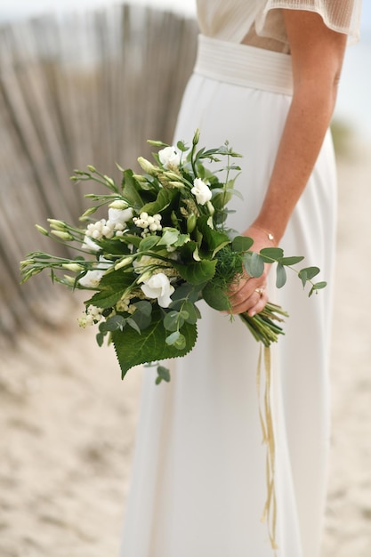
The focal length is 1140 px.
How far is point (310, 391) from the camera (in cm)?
182.5
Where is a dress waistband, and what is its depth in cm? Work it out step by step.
Pixel: (244, 65)
Edges: (197, 52), (292, 77)
Size in the image = sqrt((292 - 197)^2 + (77 - 52)^2) = 98 px
True size ≈ 14.3 cm
Depth = focal length * true size / size in the image = 1140 * 14.3 / 98 = 166.3 cm
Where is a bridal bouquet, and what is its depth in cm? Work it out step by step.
Pixel: (162, 254)
Edges: (23, 281), (301, 257)
Size in the image = sqrt((301 - 23)^2 + (281 - 257)^2) = 279 px
True size ≈ 36.2 cm
Depth = focal length * true size / size in the image = 1140 * 36.2 / 279 = 147.9 cm
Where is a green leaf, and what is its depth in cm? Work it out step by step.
Pixel: (149, 343)
Edges: (116, 351), (196, 333)
Size in the image = sqrt((196 - 116)^2 + (351 - 333)^2) = 82 px
True size ≈ 10.7 cm
Depth = focal length * true size / size in the image = 1140 * 10.7 / 82 = 148.8 cm
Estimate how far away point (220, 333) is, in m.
1.74
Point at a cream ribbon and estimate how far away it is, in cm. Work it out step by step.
Pixel: (269, 443)
Edges: (262, 345), (272, 548)
Size in the image = sqrt((272 - 262)^2 + (548 - 345)^2) = 203 px
True size ≈ 30.9 cm
Depth = focal length * true size / size in the image = 1140 * 30.9 / 203 = 173.5 cm
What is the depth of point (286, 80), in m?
1.67
